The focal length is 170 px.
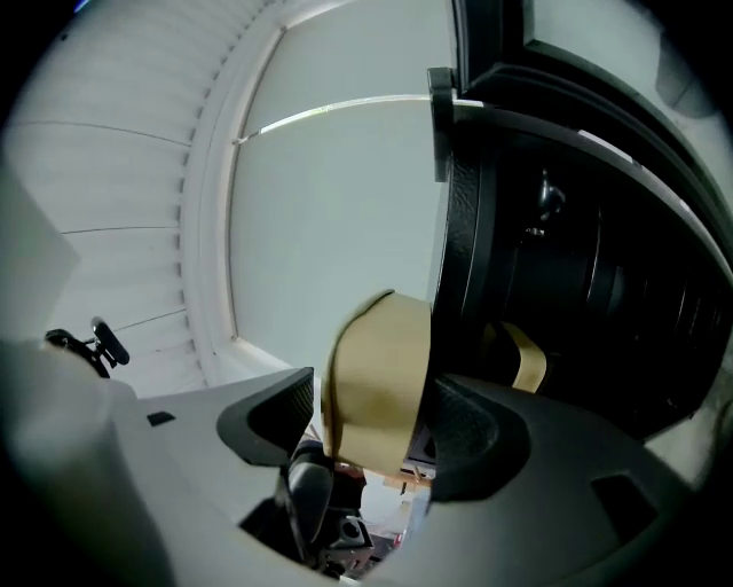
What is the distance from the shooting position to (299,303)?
101.1 cm

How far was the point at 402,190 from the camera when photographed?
2.349ft

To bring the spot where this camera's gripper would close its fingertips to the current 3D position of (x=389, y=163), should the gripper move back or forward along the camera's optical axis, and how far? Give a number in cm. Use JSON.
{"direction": "forward", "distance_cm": 59.5}

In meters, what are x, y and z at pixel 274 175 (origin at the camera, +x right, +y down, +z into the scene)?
(-0.598, -0.720, 0.896)

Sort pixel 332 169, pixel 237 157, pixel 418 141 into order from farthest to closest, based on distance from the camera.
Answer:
pixel 237 157
pixel 332 169
pixel 418 141

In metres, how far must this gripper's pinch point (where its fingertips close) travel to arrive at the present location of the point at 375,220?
0.77

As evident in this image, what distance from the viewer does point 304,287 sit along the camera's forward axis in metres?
0.98

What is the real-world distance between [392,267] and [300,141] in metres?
0.93

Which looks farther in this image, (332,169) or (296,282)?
(296,282)

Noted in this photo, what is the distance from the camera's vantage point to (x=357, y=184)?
76.6 cm

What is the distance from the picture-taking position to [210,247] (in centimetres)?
104.8

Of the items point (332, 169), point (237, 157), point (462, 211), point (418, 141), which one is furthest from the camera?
point (237, 157)

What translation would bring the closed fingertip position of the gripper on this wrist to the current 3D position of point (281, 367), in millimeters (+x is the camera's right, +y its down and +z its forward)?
(-638, 516, 1023)

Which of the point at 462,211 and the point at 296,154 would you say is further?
the point at 296,154

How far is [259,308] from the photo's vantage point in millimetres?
1151

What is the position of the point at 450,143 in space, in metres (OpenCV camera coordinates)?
(0.058, -0.104, 0.095)

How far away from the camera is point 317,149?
0.78m

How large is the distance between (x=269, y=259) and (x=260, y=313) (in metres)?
0.43

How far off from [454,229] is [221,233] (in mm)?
1601

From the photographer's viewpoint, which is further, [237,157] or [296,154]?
[237,157]

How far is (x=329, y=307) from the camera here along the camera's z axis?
0.95 meters

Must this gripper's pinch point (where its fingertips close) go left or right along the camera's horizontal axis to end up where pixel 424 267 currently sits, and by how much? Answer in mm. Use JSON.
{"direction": "right", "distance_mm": 257}

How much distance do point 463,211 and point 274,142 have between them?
1370mm

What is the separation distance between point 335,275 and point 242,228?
0.85m

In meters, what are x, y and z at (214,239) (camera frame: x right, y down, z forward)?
(-1.202, -0.397, 1.055)

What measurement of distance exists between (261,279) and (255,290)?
0.396ft

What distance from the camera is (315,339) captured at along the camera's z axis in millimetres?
1033
